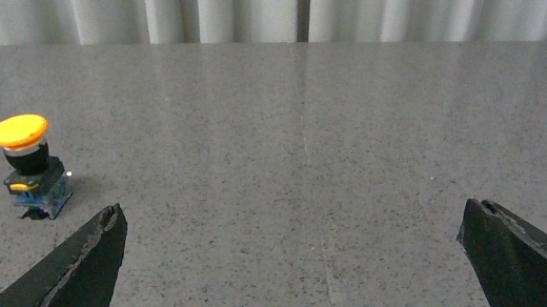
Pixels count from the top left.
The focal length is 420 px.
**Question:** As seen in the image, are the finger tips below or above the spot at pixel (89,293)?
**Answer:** above

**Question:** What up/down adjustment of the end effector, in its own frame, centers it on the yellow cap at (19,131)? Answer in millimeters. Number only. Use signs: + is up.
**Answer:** -90

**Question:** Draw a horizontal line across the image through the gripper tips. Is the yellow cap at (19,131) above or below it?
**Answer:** above

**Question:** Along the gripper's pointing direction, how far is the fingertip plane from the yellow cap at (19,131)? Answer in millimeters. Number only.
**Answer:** 184

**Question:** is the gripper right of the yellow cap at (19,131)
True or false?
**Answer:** true

